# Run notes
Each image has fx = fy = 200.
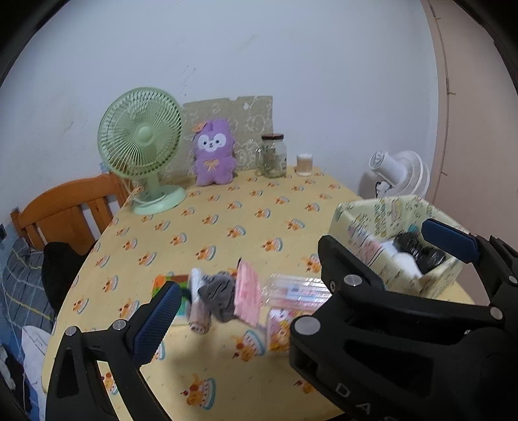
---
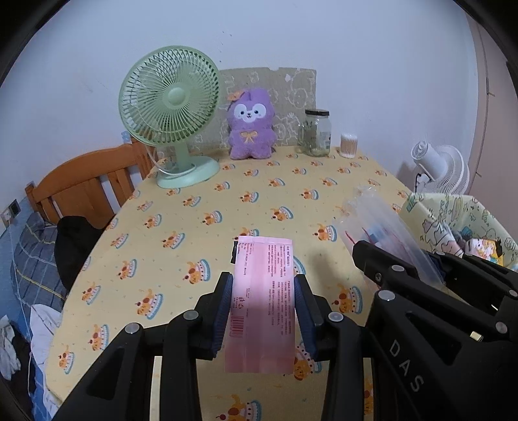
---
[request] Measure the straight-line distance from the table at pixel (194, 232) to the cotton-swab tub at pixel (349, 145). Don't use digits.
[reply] five hundred eleven millimetres
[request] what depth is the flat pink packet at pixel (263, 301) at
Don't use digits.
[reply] one hundred twelve millimetres
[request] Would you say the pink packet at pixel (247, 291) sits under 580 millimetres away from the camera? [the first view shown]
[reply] yes
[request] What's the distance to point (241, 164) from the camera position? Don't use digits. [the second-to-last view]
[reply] seven hundred eighteen millimetres
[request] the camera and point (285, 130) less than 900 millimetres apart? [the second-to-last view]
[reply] yes
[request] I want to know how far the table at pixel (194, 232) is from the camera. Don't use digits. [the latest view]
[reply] three hundred seven millimetres
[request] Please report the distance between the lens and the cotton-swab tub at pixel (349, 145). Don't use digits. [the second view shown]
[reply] five hundred thirty-four millimetres
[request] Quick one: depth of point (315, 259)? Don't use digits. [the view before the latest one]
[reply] three hundred twelve millimetres
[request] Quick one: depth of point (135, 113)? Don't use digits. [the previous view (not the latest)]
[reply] three hundred twenty millimetres
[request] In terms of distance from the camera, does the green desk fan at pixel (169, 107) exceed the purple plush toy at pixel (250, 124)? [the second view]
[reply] no
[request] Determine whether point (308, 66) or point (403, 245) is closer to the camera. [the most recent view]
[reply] point (403, 245)
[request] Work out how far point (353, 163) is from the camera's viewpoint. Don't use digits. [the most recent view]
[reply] five hundred eighteen millimetres
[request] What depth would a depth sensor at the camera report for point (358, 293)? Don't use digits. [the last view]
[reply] two hundred five millimetres
